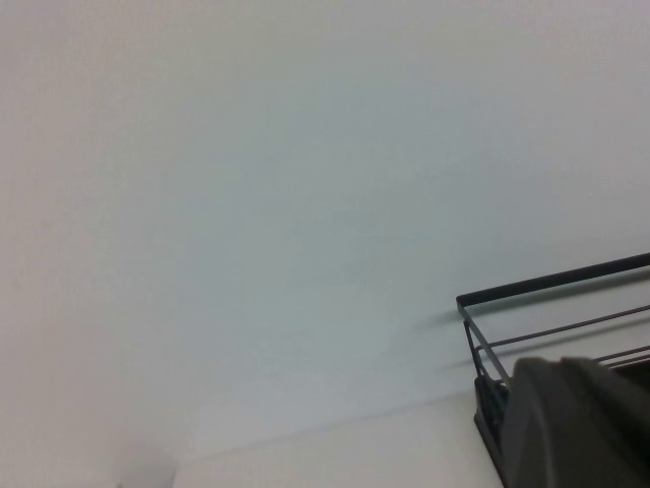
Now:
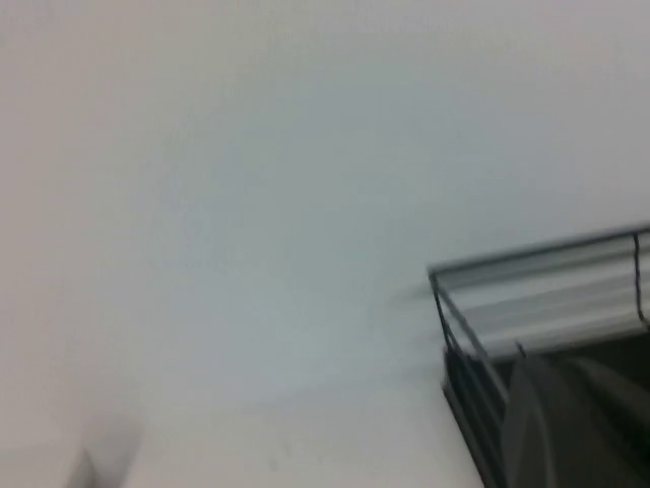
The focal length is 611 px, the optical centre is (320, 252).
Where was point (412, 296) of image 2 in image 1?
[440, 326]
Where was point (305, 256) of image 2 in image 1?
[329, 291]
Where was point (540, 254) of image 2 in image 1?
[571, 281]
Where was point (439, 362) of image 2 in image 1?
[467, 390]
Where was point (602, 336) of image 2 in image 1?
[635, 360]
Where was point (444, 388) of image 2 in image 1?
[475, 419]
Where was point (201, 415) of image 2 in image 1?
[228, 449]
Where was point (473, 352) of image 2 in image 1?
[499, 378]
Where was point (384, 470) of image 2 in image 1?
out of view
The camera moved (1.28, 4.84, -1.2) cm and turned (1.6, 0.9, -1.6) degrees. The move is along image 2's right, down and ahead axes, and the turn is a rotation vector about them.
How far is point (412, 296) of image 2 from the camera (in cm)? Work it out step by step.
In image 1: (440, 326)
Lens distortion: small
With the camera's turn undone = (440, 326) rotated by (-1.6, -0.9, 1.6) degrees = (428, 346)
Disparity in y = 346 - 296 = 50 px
Pixels from centre = 346 - 252 = 94 px
Depth = (focal length * move down - pixels from centre * move ahead) / disparity = (611 * 4.84 - 94 * (-1.2)) / 50 = (2957.24 - (-112.8)) / 50 = 3070.04 / 50 = 61.4 cm
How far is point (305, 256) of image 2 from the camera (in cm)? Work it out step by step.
In image 1: (329, 291)
Lens distortion: small
With the camera's turn undone = (329, 291) rotated by (-1.6, -0.9, 1.6) degrees = (318, 308)
Disparity in y = 308 - 256 = 52 px
Pixels from centre = 308 - 252 = 56 px
Depth = (focal length * move down - pixels from centre * move ahead) / disparity = (611 * 4.84 - 56 * (-1.2)) / 52 = (2957.24 - (-67.2)) / 52 = 3024.44 / 52 = 58.2 cm
